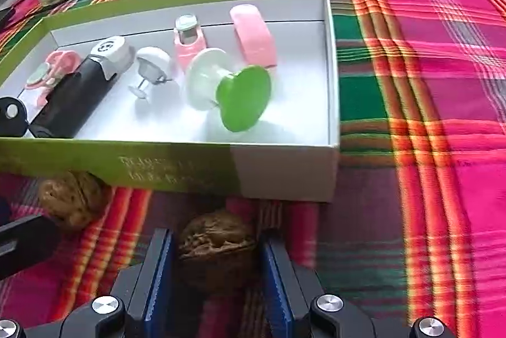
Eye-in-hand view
Q1. Before I do anything, I need to know how wide the walnut is. (in centimetres)
A1. ~2.6 centimeters.

Q2. How far is it from the plaid cloth located at [494, 170] over to the walnut located at [217, 257]? (in centimetres)
A2. ~13.4 centimeters.

